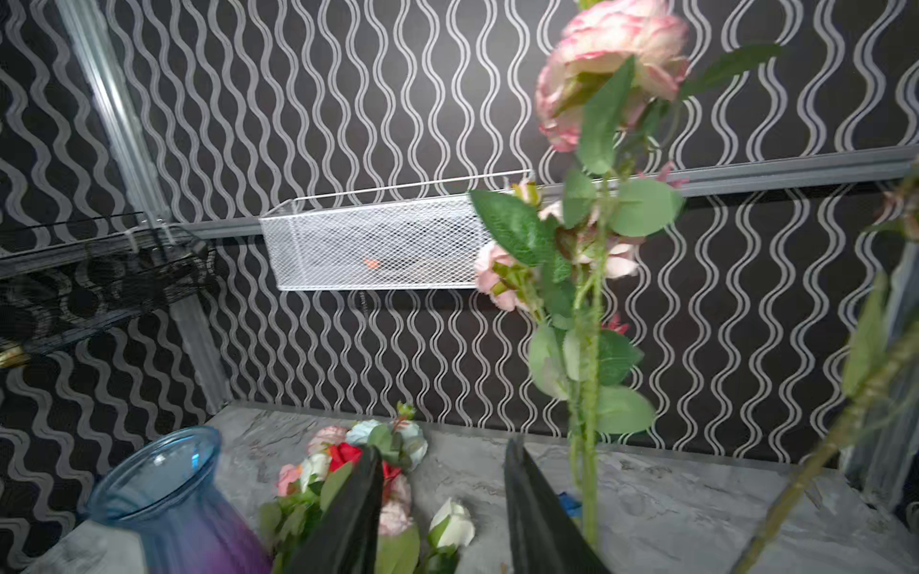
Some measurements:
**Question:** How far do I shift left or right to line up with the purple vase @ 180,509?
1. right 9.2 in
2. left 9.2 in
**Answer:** 2

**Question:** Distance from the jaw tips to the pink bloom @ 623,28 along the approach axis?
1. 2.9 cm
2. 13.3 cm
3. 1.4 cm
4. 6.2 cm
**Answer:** 2

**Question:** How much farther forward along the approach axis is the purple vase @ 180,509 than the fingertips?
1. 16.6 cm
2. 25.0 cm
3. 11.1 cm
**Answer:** 3

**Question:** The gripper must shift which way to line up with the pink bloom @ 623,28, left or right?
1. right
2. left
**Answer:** 1

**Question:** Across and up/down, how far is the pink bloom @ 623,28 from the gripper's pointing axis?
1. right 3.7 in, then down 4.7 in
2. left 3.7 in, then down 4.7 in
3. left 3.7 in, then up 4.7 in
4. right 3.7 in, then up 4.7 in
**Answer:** 4

